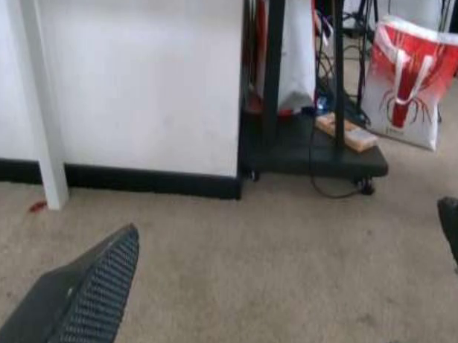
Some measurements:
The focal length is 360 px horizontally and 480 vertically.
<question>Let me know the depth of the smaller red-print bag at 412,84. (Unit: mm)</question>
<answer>Roughly 1238 millimeters from the viewpoint.</answer>
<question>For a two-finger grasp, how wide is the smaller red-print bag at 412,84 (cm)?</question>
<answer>Something like 27.1 centimeters.</answer>
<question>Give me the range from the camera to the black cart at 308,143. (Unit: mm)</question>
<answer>I'd say 1056 millimeters.</answer>
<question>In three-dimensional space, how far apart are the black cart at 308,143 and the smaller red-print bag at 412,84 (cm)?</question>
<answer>roughly 45.6 centimeters</answer>
